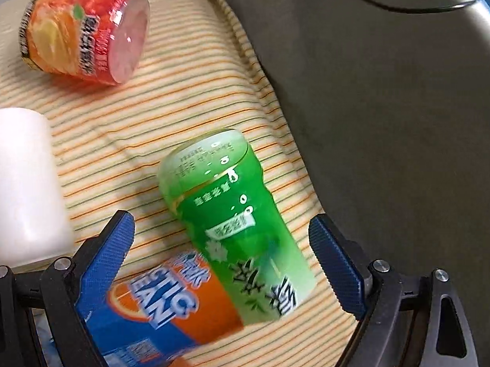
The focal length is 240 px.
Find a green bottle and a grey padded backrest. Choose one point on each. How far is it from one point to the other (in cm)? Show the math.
Green bottle: at (210, 180), depth ≈ 12.7 cm
Grey padded backrest: at (409, 116), depth ≈ 13.9 cm
Difference in the image plane ≈ 15.2 cm
Depth difference = 13.9 - 12.7 = 1.2 cm
Distance = sqrt(difference in the image plane^2 + depth difference^2) = sqrt(15.2^2 + 1.2^2) = 15.2 cm
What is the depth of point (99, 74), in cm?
15.6
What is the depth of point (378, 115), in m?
0.164
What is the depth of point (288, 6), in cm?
19.8
